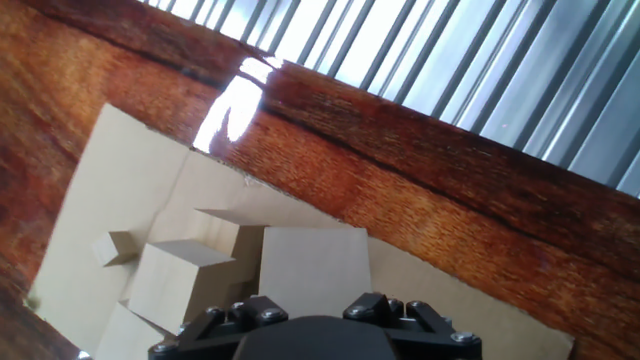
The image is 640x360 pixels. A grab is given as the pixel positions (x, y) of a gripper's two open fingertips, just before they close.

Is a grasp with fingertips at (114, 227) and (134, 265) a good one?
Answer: Yes

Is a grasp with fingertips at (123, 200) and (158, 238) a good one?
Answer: No

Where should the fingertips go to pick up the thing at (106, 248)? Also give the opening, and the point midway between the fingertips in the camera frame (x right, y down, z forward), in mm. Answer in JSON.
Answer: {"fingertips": [[106, 229], [142, 264]], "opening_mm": 70, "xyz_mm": [-239, 85, 545]}

